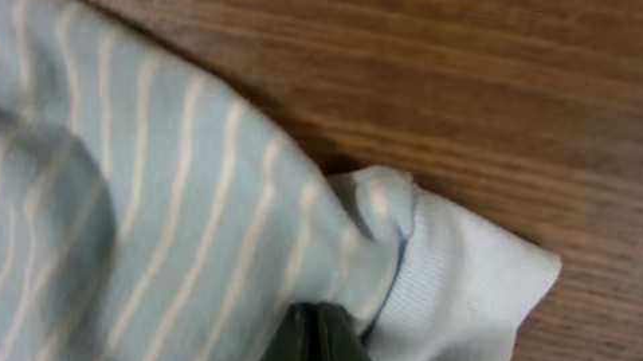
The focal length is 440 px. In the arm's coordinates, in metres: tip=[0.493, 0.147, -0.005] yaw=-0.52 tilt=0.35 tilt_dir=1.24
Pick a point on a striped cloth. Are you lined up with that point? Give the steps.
Striped cloth: at (122, 220)
Where the gripper would land: (323, 318)
Error right in the image ≈ -0.047 m
Error up in the image ≈ 0.022 m
Image right, in the arm's axes = (cos(yaw), sin(yaw)) = (cos(-0.52), sin(-0.52)) = (0.868, -0.497)
Image up, in the arm's axes = (-sin(yaw), cos(yaw)) = (0.497, 0.868)
Move = error right × image right + error up × image up = -0.047 × (0.868, -0.497) + 0.022 × (0.497, 0.868) = (-0.030, 0.042) m
New position = tip + move = (0.493, 0.147) + (-0.030, 0.042) = (0.463, 0.189) m
Distance to move = √((-0.030)² + 0.042²) = 0.052 m
Lined up (within 0.02 m)? 0.052 ≥ 0.02, so no
